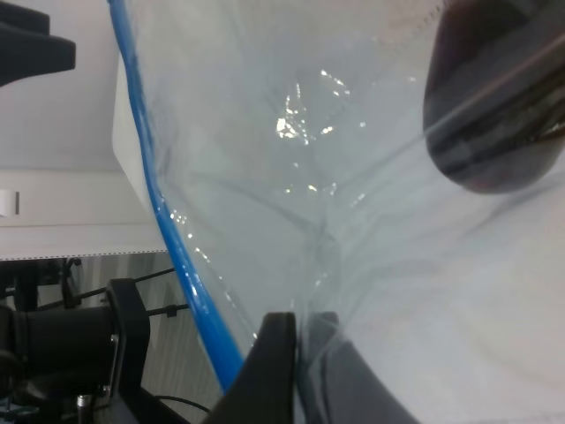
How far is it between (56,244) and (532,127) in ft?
5.05

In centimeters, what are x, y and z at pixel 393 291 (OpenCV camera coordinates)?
(6.4, 4.4, 30.5)

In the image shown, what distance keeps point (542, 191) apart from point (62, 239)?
1.53 meters

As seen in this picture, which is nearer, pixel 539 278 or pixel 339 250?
pixel 539 278

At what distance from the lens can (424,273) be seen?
290 millimetres

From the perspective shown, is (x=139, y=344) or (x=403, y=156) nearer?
(x=403, y=156)

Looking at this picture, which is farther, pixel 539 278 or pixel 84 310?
pixel 84 310

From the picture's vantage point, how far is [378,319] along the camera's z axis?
1.020 feet

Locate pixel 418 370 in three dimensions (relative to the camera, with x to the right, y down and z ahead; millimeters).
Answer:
(73, 83, 286)

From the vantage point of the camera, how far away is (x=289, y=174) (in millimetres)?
394

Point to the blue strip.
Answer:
[169, 222]

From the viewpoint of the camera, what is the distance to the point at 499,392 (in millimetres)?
254

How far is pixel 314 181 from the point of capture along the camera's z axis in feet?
1.22

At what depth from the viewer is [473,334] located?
0.27 m

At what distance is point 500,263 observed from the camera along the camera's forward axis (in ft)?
0.84

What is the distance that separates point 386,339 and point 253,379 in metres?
0.23

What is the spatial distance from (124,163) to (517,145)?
68.9 cm

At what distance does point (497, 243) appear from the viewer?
0.841ft
